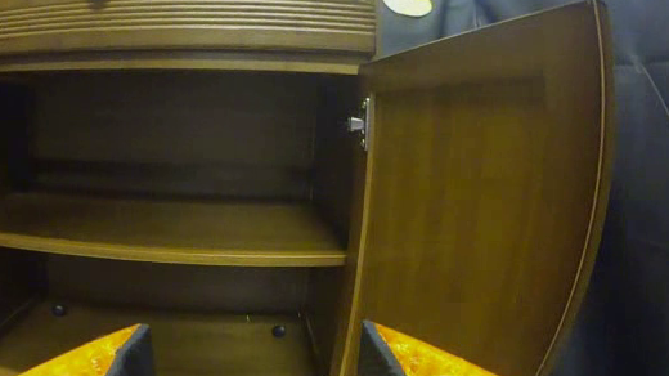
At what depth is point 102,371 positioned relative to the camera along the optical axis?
100 mm

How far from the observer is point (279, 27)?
0.357m

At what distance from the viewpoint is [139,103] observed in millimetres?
666

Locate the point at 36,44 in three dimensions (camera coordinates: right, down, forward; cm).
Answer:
(-28.6, -15.8, 30.3)

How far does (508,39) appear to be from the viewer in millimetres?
191

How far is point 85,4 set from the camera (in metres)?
0.310

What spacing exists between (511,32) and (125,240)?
0.440 meters

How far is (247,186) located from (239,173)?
0.030 m

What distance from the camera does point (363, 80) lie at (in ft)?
1.264

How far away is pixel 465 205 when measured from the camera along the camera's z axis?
0.795 ft

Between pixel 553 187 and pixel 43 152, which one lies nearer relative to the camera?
pixel 553 187

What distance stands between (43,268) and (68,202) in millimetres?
274

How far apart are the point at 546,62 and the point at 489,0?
106.1 cm

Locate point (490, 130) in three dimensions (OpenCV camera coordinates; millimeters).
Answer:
(88, -34, 216)

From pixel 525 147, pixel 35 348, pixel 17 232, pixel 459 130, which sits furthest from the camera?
pixel 35 348

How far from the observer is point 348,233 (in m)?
0.459

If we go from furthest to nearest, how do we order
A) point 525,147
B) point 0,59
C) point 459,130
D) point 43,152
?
1. point 43,152
2. point 0,59
3. point 459,130
4. point 525,147

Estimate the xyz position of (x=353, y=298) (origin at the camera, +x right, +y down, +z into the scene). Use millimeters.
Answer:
(22, 128, 414)

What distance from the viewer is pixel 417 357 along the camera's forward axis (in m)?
0.125

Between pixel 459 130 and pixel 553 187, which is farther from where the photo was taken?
pixel 459 130

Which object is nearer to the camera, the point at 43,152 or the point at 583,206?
the point at 583,206

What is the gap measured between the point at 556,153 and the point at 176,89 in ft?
2.150

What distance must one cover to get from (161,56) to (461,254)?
0.319 metres
